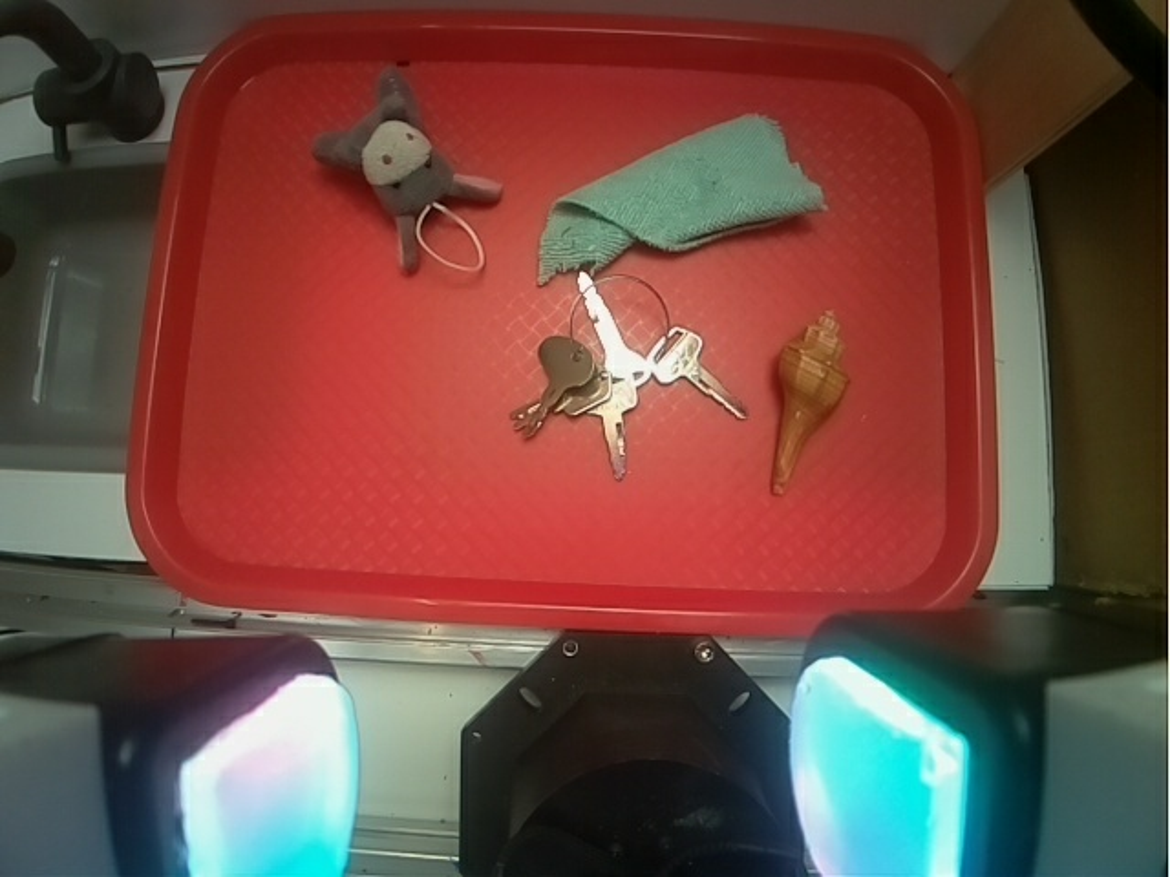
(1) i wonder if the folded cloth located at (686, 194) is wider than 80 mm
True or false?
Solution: False
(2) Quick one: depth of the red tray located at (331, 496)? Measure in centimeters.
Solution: 29.9
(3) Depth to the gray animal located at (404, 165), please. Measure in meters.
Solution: 0.269
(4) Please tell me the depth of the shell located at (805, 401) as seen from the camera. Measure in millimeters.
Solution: 287
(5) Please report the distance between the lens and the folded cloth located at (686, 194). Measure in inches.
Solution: 11.9
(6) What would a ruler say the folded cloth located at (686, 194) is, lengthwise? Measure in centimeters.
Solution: 13.3
